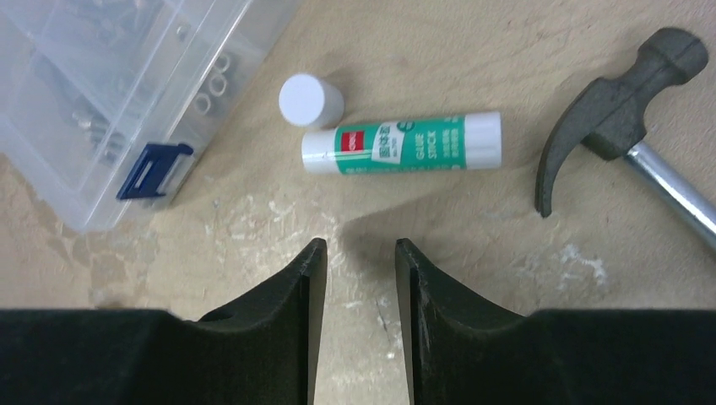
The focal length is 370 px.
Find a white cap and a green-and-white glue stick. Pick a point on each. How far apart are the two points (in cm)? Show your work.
White cap: at (311, 105), depth ≈ 13.8 cm
Green-and-white glue stick: at (451, 143), depth ≈ 12.5 cm
Difference in the image plane ≈ 5.2 cm
Depth difference = 13.8 − 12.5 = 1.3 cm
Total distance = √(difference in the image plane² + depth difference²) = √(5.2² + 1.3²) = 5.4 cm
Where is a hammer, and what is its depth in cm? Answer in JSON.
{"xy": [600, 122], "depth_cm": 11.4}
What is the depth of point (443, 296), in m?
0.091
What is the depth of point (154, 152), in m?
0.138
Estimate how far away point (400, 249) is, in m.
0.138
